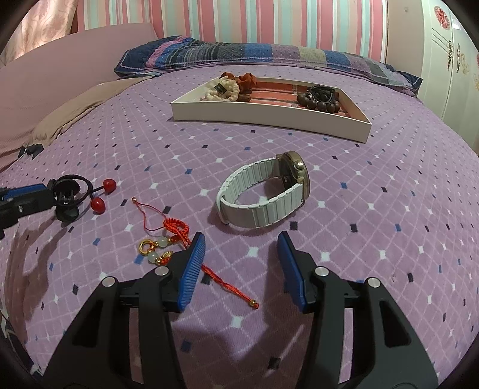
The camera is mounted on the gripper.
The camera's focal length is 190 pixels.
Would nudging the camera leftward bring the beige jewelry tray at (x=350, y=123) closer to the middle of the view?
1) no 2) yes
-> 1
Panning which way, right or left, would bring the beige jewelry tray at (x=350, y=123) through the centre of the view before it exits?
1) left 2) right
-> 2
